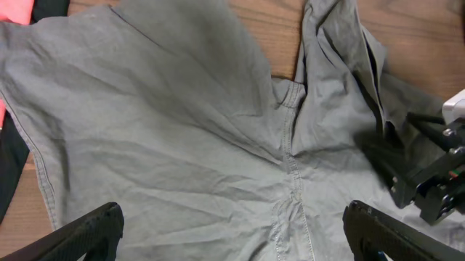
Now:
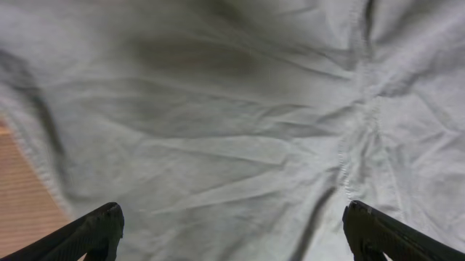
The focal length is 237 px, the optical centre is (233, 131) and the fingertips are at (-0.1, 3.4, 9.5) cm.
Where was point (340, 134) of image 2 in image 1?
[273, 201]
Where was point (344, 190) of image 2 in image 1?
[273, 244]
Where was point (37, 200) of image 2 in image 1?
[41, 224]
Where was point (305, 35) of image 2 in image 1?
[253, 130]
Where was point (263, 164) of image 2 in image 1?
[215, 217]
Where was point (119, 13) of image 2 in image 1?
[134, 100]
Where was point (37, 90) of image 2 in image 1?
[64, 142]
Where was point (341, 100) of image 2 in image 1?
[274, 177]
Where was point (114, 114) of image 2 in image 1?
[114, 165]
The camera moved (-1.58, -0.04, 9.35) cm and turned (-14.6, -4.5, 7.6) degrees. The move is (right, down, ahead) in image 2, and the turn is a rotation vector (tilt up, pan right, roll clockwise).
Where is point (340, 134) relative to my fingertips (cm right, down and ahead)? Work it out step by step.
Same point in image 1: (273, 201)
Lens distortion: small
Corrected for the turn = (273, 201) rotated by (14.6, 4.5, -7.6) degrees = (295, 133)
Parallax in x = 295 - 340 = -45 px
Pixels from centre = 295 - 233 = 62 px
Depth = (focal length · move right - pixels from centre · move ahead) / parallax = (237 · (-1.58) - 62 · 9.35) / (-45) = (-374.46 - 579.7) / (-45) = -954.16 / (-45) = 21.2 cm
Right of the camera = (x - centre x) · depth / focal length = (340 - 233) · 21.2 / 237 = 9.6 cm
Down from the camera = (y - centre y) · depth / focal length = (134 - 131) · 21.2 / 237 = 0.3 cm
From the fingertips = (right, down, depth) - fingertips = (9.6, 0.3, 21.2) - (-0.1, 3.4, 9.5) = (9.7, -3.1, 11.7) cm
Between the fingers? no
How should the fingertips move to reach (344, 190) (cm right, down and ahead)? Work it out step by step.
Same point in image 1: (273, 244)
Lens distortion: small
Corrected for the turn = (273, 244) rotated by (14.6, 4.5, -7.6) degrees = (298, 171)
Parallax in x = 298 - 344 = -46 px
Pixels from centre = 298 - 233 = 65 px
Depth = (focal length · move right - pixels from centre · move ahead) / parallax = (237 · (-1.58) - 65 · 9.35) / (-46) = (-374.46 - 607.75) / (-46) = -982.21 / (-46) = 21.4 cm
Right of the camera = (x - centre x) · depth / focal length = (344 - 233) · 21.4 / 237 = 10.0 cm
Down from the camera = (y - centre y) · depth / focal length = (190 - 131) · 21.4 / 237 = 5.3 cm
From the fingertips = (right, down, depth) - fingertips = (10.0, 5.3, 21.4) - (-0.1, 3.4, 9.5) = (10.1, 1.9, 11.9) cm
Between the fingers? no
